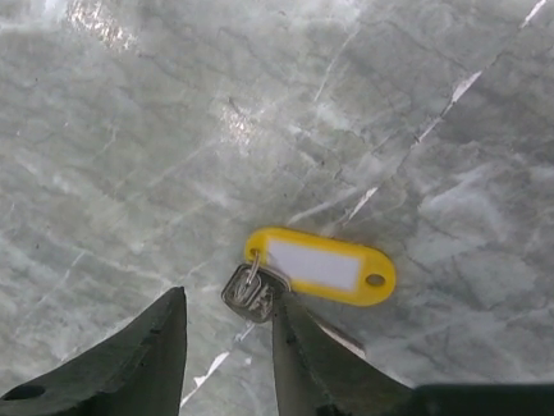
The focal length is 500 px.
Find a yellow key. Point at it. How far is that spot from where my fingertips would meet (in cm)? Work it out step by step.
Where the fingertips would meet: pixel (226, 300), depth ≈ 14.9 cm
Yellow key: pixel (351, 273), depth ≈ 16.1 cm
Ahead = object depth - fingertip depth = 16.1 - 14.9 = 1.2 cm
Right of the fingertips ≈ 3.9 cm
Down from the fingertips ≈ -0.7 cm
Distance = √(ahead² + right² + down²) = √(1.2² + 3.9² + (-0.7)²) = 4.1 cm
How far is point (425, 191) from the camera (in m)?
0.146
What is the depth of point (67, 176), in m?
0.178
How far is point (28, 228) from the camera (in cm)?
19.3
